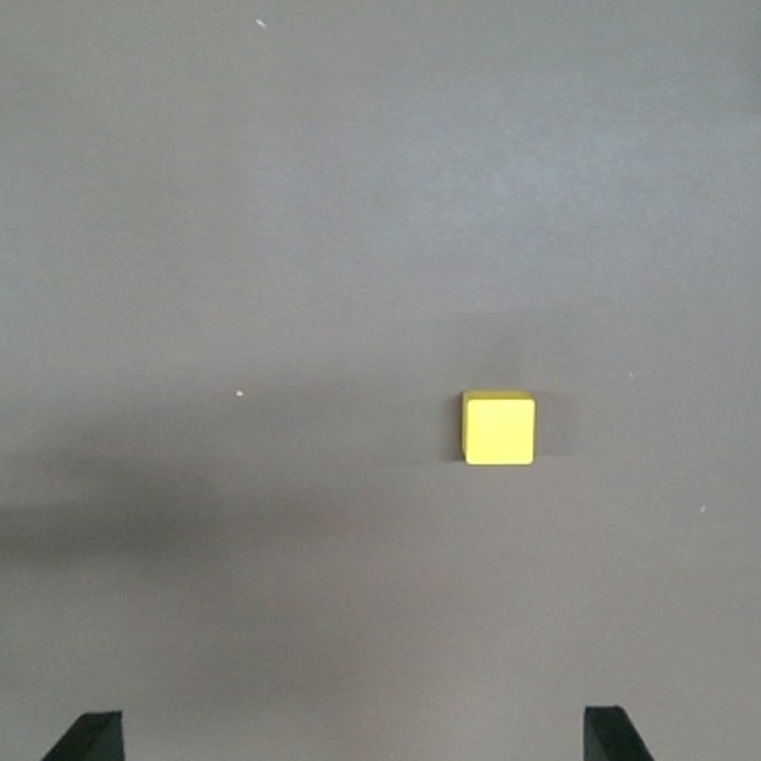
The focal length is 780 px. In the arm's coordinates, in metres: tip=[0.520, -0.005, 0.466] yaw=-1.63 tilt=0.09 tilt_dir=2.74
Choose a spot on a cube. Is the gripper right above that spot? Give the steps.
Cube: at (497, 430)
Going straight down, the gripper lands at: (405, 393)
Gap right in the picture: about 0.069 m
Gap up in the picture: about -0.021 m
Picture right, in the arm's axes = (cos(yaw), sin(yaw)) = (cos(-1.63), sin(-1.63)) = (-0.059, -0.998)
Picture up, in the arm's axes = (-sin(yaw), cos(yaw)) = (0.998, -0.059)
Move = gap right * picture right + gap up * picture up = 0.069 * (-0.059, -0.998) + (-0.021) * (0.998, -0.059) = (-0.025, -0.068) m
Target = tip + move = (0.520, -0.005) + (-0.025, -0.068) = (0.495, -0.073) m
Length of the move = sqrt((-0.025)^2 + (-0.068)^2) = 0.072 m
Lined up (within 0.02 m)? 0.072 >= 0.02, so no
